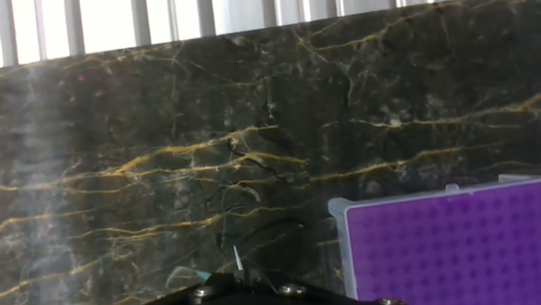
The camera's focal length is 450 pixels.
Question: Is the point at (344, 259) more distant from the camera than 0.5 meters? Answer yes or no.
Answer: no

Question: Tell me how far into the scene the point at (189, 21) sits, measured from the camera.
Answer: 0.274 meters

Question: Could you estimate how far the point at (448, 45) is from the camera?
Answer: 0.288 meters

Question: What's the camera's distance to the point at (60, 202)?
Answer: 0.266 meters

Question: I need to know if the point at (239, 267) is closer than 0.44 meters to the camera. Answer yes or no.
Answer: yes

